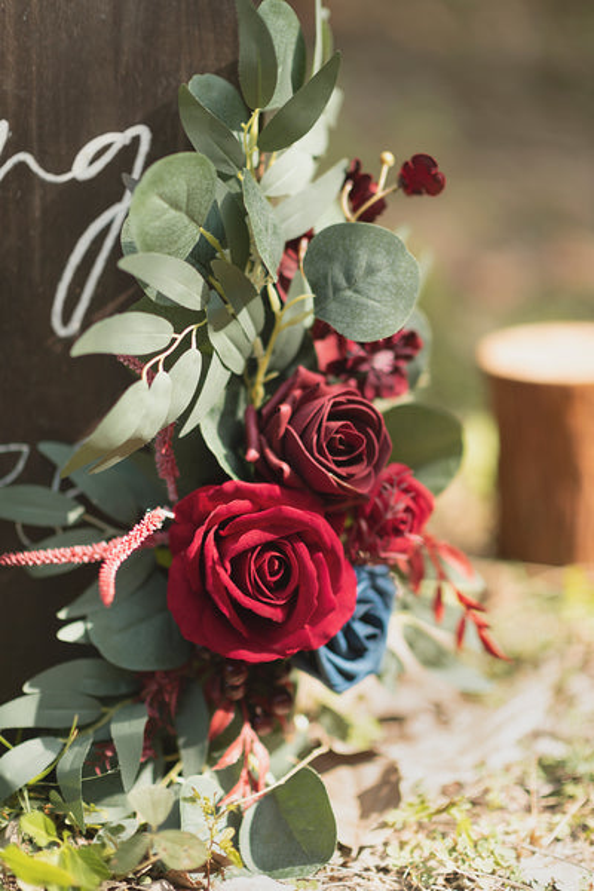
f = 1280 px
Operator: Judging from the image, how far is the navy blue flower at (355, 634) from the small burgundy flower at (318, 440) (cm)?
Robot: Roughly 10.5 cm.
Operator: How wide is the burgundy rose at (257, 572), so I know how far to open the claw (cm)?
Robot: Somewhere near 8.6 cm.
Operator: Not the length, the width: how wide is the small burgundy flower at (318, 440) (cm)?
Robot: Approximately 6.6 cm.
